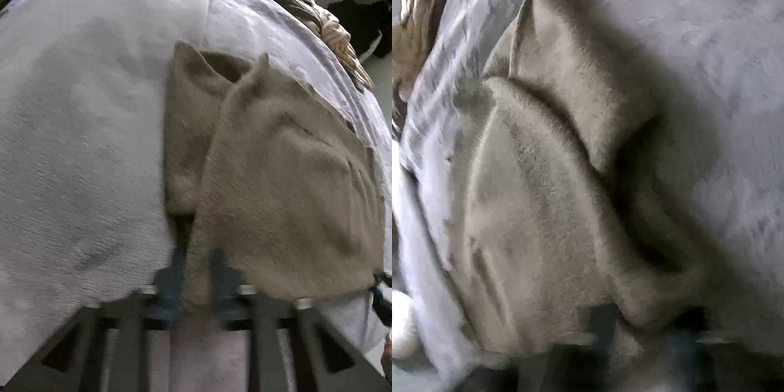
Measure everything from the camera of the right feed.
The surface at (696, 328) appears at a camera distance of 0.083 meters.
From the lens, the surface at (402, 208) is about 0.722 meters away.
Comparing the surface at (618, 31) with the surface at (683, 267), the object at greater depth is the surface at (618, 31).
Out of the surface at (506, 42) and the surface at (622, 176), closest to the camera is the surface at (622, 176).
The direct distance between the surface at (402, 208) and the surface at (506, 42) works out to 0.736 meters.
